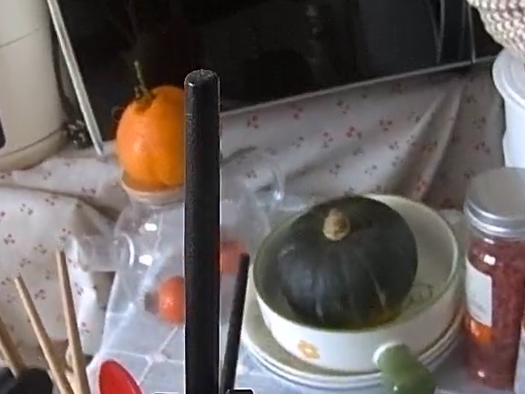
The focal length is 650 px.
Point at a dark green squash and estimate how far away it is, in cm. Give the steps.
Pixel: (343, 262)
Opposite edges: (270, 263), (417, 263)
Size in the image = 417 - 270 = 147 px
Physical size ≈ 10.3 cm
Distance from the camera = focal length × physical size / size in the image = 650 × 10.3 / 147 = 45.5 cm
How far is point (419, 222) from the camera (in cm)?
46.8
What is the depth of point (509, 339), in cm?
38.8
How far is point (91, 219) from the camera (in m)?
0.654
